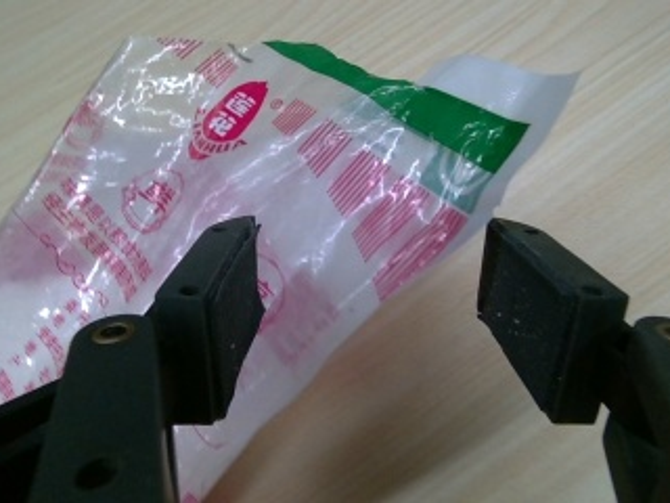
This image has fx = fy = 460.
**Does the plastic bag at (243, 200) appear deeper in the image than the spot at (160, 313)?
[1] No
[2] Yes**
[2] Yes

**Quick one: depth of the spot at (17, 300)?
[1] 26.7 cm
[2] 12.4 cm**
[2] 12.4 cm

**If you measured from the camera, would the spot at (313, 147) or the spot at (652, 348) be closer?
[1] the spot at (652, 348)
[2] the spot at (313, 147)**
[1] the spot at (652, 348)

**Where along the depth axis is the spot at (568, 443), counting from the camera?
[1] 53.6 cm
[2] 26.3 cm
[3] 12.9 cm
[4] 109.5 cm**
[3] 12.9 cm

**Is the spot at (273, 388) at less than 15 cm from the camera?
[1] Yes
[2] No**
[1] Yes

